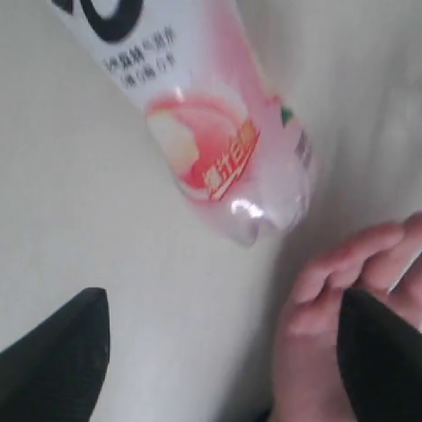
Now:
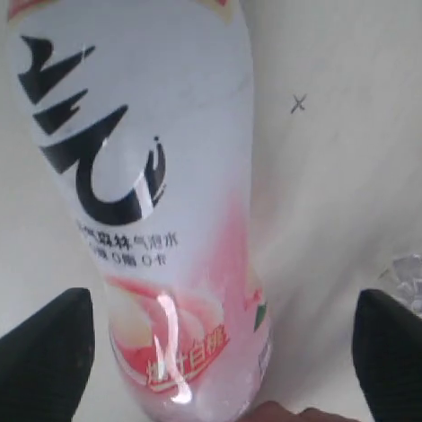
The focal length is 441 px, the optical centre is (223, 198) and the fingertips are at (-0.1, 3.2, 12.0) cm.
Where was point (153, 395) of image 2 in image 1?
[218, 204]
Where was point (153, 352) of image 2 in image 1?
[202, 161]
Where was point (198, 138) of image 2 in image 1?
out of view
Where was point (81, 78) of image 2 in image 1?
out of view
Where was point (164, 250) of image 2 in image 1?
[169, 47]
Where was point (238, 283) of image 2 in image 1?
[251, 81]
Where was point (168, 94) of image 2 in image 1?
out of view
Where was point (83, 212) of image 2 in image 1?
[101, 38]
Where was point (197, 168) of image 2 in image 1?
out of view
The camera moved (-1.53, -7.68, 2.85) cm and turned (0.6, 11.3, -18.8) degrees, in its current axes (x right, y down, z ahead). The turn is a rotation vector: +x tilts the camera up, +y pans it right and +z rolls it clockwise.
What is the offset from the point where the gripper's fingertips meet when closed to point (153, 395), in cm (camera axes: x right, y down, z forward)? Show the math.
Match in image 1: (218, 204)
Lens distortion: small
With the camera's turn undone = (218, 204) rotated by (-0.6, -11.3, 18.8) degrees = (129, 192)
Shift in y = 192 - 395 = -203 px
Pixels from centre = 192 - 198 = -6 px
Depth = (focal length * move down - pixels from centre * move ahead) / shift = (441 * (-7.68) - (-6) * 2.85) / (-203) = (-3386.88 - (-17.1)) / (-203) = -3369.78 / (-203) = 16.6 cm
Right of the camera = (x - centre x) * depth / focal length = (153 - 223) * 16.6 / 441 = -2.6 cm
Down from the camera = (y - centre y) * depth / focal length = (395 - 198) * 16.6 / 441 = 7.4 cm
Offset = (right, down, depth) - fingertips = (-2.6, 7.4, 16.6) - (-0.1, 3.2, 12.0) = (-2.5, 4.2, 4.6) cm
Would the fingertips close on that exact spot? no
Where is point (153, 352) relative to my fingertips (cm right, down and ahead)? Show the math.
Match in image 1: (202, 161)
Lens distortion: small
With the camera's turn undone = (202, 161) rotated by (-0.6, -11.3, 18.8) degrees = (127, 145)
Shift in y = 145 - 352 = -207 px
Pixels from centre = 145 - 198 = -53 px
Depth = (focal length * move down - pixels from centre * move ahead) / shift = (441 * (-7.68) - (-53) * 2.85) / (-207) = (-3386.88 - (-151.05)) / (-207) = -3235.83 / (-207) = 15.6 cm
Right of the camera = (x - centre x) * depth / focal length = (153 - 223) * 15.6 / 441 = -2.5 cm
Down from the camera = (y - centre y) * depth / focal length = (352 - 198) * 15.6 / 441 = 5.4 cm
Offset = (right, down, depth) - fingertips = (-2.5, 5.4, 15.6) - (-0.1, 3.2, 12.0) = (-2.4, 2.2, 3.6) cm
Would the fingertips close on that exact spot? no
